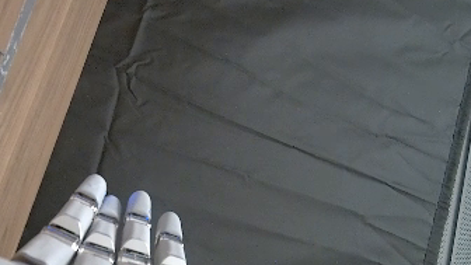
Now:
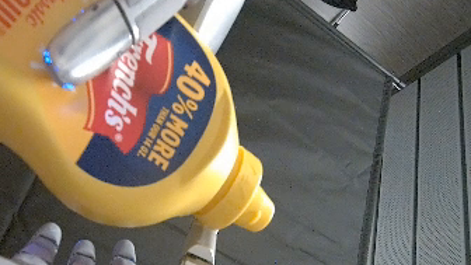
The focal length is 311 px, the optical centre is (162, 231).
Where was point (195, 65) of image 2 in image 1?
out of view
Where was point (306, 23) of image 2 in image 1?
out of view
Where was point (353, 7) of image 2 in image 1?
out of view
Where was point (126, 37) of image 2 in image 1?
out of view
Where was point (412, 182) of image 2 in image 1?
out of view
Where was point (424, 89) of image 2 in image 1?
out of view
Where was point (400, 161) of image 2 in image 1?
out of view
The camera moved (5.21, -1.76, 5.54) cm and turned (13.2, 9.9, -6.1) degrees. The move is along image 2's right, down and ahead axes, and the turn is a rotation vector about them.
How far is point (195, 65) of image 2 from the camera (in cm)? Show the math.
In image 1: out of view, so can't triangulate
Depth ≈ 12.8 cm
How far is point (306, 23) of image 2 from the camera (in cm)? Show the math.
In image 1: out of view, so can't triangulate
Depth ≈ 87.0 cm
